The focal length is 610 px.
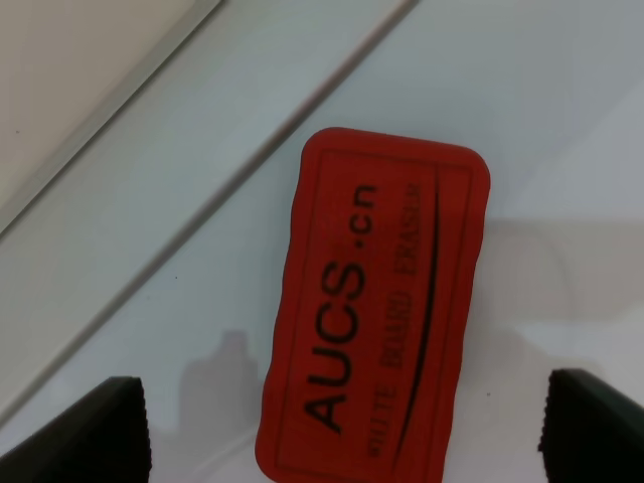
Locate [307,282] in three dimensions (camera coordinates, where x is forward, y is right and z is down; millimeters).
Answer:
(177, -6, 11)

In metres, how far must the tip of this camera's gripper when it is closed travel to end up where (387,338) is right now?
0.06

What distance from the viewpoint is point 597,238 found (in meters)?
0.19

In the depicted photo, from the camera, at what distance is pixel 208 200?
199 mm

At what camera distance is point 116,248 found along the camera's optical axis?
200mm

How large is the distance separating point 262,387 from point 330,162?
0.256 ft

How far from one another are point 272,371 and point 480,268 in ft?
0.24

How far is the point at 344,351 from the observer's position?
6.98 inches

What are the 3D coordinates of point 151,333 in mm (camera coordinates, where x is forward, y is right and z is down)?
(202, -58, 29)

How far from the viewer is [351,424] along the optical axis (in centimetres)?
17.8

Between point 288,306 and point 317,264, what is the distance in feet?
0.05

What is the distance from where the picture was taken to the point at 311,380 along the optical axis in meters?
0.18

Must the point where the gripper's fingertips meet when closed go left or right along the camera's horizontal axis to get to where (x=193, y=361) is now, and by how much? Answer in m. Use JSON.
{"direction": "left", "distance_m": 0.048}

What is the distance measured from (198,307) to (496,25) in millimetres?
130

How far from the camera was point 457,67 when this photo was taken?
193 millimetres

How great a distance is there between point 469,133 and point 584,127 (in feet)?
0.11

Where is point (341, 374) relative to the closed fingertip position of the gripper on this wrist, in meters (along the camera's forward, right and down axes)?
(0.054, 0.001, 0.008)

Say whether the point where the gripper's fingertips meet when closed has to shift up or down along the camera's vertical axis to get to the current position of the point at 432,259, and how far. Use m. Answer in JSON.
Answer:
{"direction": "up", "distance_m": 0.026}

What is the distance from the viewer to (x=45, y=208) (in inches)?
7.89

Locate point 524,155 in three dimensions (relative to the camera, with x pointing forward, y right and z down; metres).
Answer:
(0.192, 0.062, -0.028)

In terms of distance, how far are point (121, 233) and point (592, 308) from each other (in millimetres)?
152

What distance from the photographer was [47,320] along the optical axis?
0.20 m
